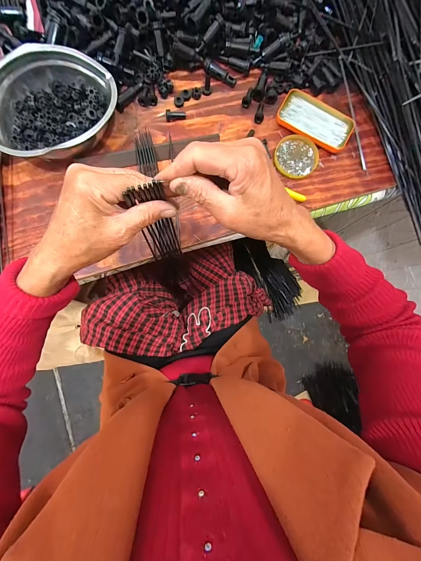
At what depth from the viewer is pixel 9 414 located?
26.2 cm

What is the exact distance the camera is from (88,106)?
43.2cm

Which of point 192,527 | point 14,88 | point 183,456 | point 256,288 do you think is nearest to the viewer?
point 192,527

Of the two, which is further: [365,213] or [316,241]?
[365,213]

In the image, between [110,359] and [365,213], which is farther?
[365,213]

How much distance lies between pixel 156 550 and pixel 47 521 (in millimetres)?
69

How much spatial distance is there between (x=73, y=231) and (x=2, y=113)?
391 mm

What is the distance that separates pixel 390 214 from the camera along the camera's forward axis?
0.832 m

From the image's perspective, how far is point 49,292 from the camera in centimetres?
22.9

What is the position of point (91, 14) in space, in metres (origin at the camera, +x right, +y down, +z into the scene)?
(-0.214, -0.477, 0.425)

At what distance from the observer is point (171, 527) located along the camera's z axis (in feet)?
0.478

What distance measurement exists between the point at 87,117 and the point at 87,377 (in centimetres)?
109.1

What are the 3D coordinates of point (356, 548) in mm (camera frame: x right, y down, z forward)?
(73, 133, 118)

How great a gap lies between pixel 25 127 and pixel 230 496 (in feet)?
1.920

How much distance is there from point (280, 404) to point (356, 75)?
0.632 metres

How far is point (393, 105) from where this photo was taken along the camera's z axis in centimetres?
45.3

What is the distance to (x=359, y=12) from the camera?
0.455 m

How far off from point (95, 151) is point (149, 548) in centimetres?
52.3

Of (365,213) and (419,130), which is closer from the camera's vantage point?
(419,130)

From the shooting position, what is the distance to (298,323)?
1.189m

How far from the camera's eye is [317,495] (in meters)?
0.140

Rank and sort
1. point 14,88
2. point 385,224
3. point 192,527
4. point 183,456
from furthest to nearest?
point 385,224
point 14,88
point 183,456
point 192,527

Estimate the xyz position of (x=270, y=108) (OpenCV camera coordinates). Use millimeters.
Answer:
(121, -349, 480)
